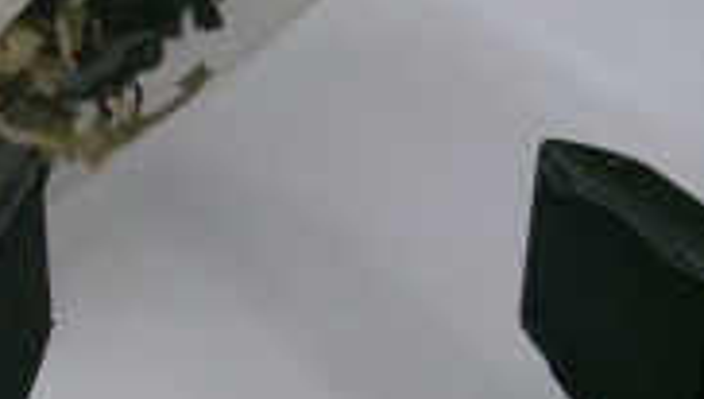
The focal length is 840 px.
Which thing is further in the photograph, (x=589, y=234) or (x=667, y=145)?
(x=667, y=145)

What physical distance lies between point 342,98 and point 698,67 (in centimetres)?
13.9

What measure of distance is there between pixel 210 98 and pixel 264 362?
4.54 inches

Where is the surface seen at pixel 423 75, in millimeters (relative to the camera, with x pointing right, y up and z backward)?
(27, 49, -337)

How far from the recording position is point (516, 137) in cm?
31.8

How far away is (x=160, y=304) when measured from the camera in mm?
262

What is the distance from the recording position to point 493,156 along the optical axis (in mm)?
311

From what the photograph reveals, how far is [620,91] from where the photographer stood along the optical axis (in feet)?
1.107

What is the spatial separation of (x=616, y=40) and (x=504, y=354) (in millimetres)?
159

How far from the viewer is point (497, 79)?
1.109ft

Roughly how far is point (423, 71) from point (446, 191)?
0.206ft

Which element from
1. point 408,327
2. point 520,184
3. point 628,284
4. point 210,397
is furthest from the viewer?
point 520,184

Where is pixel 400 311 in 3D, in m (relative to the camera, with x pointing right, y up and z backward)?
(0.014, -0.034, -0.266)

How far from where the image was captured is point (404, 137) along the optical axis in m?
0.315

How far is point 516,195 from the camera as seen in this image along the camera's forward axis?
0.986 ft

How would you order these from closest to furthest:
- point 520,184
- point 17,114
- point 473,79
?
point 17,114 → point 520,184 → point 473,79

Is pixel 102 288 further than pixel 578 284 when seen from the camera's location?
Yes

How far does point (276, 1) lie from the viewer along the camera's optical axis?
0.197 metres

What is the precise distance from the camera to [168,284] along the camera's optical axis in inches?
10.50

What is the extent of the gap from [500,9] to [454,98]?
61 millimetres

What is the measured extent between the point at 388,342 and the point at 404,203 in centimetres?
5.5

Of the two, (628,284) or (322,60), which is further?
(322,60)

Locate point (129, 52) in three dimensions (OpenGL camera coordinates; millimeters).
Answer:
(-54, 36, -198)
